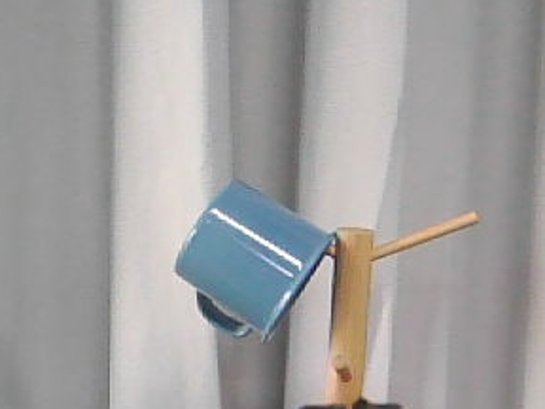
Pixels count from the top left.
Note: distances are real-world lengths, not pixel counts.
d(the point at column 332, row 370, the point at column 483, row 248):
20.8 cm
depth to the point at column 483, row 248:
67.6 cm
measured depth of the point at column 351, row 135:
66.0 cm
farther from viewpoint the point at column 479, row 199 vs the point at column 332, row 370:
The point at column 479, row 199
the point at column 125, row 332 camera range:
71.1 cm
lens-to-point at column 358, row 356 distance:
49.7 cm
